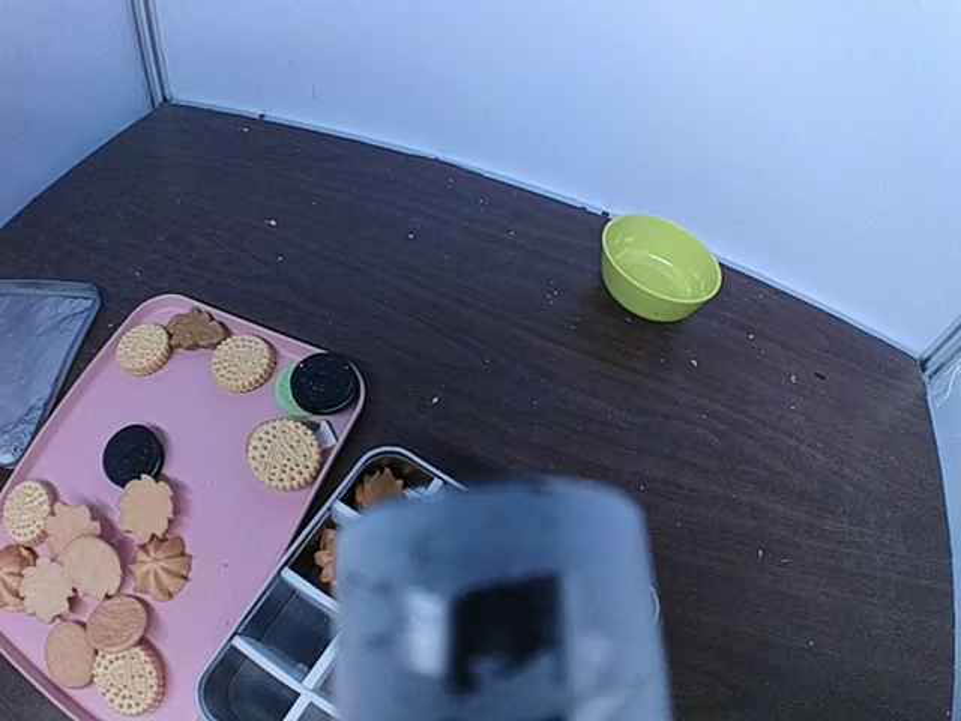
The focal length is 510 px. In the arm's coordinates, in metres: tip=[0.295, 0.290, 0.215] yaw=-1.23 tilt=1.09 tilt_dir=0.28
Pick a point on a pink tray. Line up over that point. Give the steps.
Pink tray: pixel (237, 524)
Spot straight below the gripper: (453, 677)
Gap right in the image ≈ -0.138 m
Gap up in the image ≈ 0.081 m
Image right, in the arm's axes = (cos(yaw), sin(yaw)) = (cos(-1.23), sin(-1.23)) = (0.334, -0.942)
Image up, in the arm's axes = (-sin(yaw), cos(yaw)) = (0.942, 0.334)
Move = gap right * image right + gap up * image up = -0.138 * (0.334, -0.942) + 0.081 * (0.942, 0.334) = (0.030, 0.157) m
Target = tip + move = (0.295, 0.290) + (0.030, 0.157) = (0.325, 0.447) m
Length of the move = sqrt(0.030^2 + 0.157^2) = 0.160 m
Lined up already (within 0.02 m)? 0.160 >= 0.02, so no
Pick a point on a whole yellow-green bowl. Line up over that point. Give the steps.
Whole yellow-green bowl: pixel (662, 274)
Spot straight below the gripper: (453, 677)
Gap right in the image ≈ 0.187 m
Gap up in the image ≈ 0.335 m
Image right, in the arm's axes = (cos(yaw), sin(yaw)) = (cos(-1.23), sin(-1.23)) = (0.334, -0.942)
Image up, in the arm's axes = (-sin(yaw), cos(yaw)) = (0.942, 0.334)
Move = gap right * image right + gap up * image up = 0.187 * (0.334, -0.942) + 0.335 * (0.942, 0.334) = (0.378, -0.064) m
Target = tip + move = (0.295, 0.290) + (0.378, -0.064) = (0.673, 0.226) m
Length of the move = sqrt(0.378^2 + (-0.064)^2) = 0.383 m
Lined up already (within 0.02 m)? 0.383 >= 0.02, so no
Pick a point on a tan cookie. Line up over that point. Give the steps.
Tan cookie: pixel (245, 359)
Spot straight below the gripper: (453, 677)
Gap right in the image ≈ -0.158 m
Gap up in the image ≈ 0.199 m
Image right, in the arm's axes = (cos(yaw), sin(yaw)) = (cos(-1.23), sin(-1.23)) = (0.334, -0.942)
Image up, in the arm's axes = (-sin(yaw), cos(yaw)) = (0.942, 0.334)
Move = gap right * image right + gap up * image up = -0.158 * (0.334, -0.942) + 0.199 * (0.942, 0.334) = (0.135, 0.215) m
Target = tip + move = (0.295, 0.290) + (0.135, 0.215) = (0.430, 0.505) m
Length of the move = sqrt(0.135^2 + 0.215^2) = 0.254 m
Lined up already (within 0.02 m)? 0.254 >= 0.02, so no
